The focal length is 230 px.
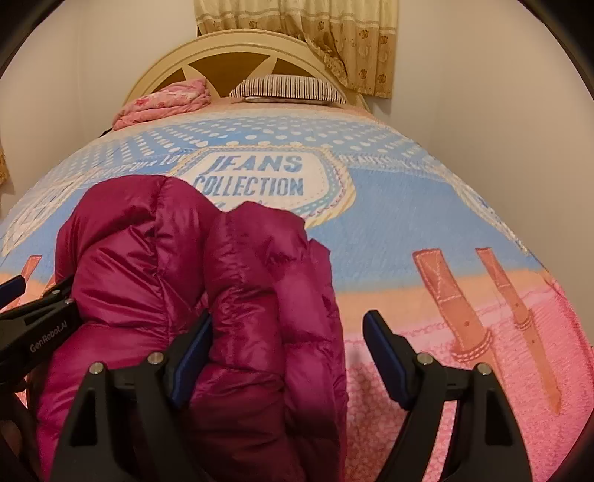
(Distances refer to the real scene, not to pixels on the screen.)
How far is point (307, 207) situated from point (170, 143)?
45.9cm

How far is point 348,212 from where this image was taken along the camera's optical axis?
10.96 inches

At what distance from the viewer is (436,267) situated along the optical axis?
0.21m

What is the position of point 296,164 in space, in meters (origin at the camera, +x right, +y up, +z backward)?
(0.012, 0.154, -0.377)

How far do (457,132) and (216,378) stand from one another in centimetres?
183.3

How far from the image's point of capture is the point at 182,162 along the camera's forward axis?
1.273 feet

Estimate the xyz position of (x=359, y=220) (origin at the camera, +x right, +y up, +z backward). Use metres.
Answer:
(0.085, 0.039, -0.268)

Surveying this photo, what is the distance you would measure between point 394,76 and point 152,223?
1852 millimetres

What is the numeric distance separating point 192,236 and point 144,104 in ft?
4.34

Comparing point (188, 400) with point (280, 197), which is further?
point (280, 197)

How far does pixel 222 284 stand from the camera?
0.10 m

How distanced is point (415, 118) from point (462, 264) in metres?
1.76

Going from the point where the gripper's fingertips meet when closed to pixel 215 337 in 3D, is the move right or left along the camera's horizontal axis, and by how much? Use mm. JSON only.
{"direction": "left", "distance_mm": 34}

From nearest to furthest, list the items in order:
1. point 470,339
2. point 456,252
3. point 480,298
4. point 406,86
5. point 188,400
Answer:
point 188,400, point 470,339, point 480,298, point 456,252, point 406,86

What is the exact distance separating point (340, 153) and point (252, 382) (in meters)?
0.47

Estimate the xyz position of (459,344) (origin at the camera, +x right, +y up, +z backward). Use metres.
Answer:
(0.148, -0.080, -0.146)

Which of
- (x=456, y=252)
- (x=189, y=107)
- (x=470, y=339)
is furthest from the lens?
(x=189, y=107)

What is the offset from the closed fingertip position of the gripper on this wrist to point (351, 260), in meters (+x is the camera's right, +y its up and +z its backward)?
(0.060, 0.029, -0.090)

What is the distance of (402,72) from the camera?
1121 mm

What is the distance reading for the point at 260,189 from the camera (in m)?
0.31

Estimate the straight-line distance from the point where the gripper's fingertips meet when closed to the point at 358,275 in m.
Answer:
0.10

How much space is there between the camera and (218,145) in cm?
45.5

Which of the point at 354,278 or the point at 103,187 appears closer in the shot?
the point at 103,187

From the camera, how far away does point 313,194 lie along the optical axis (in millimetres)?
307

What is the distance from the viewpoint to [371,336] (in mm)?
100

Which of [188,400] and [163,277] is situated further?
[163,277]

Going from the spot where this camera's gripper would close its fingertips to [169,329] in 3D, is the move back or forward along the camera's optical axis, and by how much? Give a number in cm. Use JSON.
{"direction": "back", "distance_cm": 3.0}
